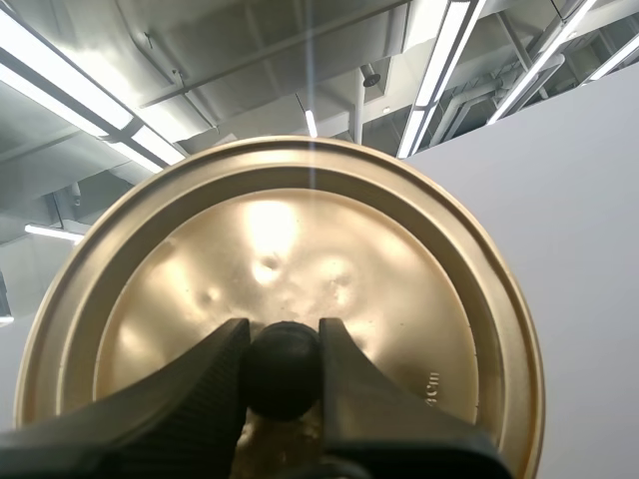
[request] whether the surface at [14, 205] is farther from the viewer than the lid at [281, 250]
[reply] Yep
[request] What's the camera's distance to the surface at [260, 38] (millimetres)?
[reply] 2011 mm.
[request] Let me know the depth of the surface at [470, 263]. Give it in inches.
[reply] It's about 5.3 in away.
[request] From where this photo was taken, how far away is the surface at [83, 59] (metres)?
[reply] It's roughly 1.832 m from the lens.
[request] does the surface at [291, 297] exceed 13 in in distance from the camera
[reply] Nope
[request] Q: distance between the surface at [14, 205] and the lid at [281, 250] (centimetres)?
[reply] Around 322.7 cm, point to point.
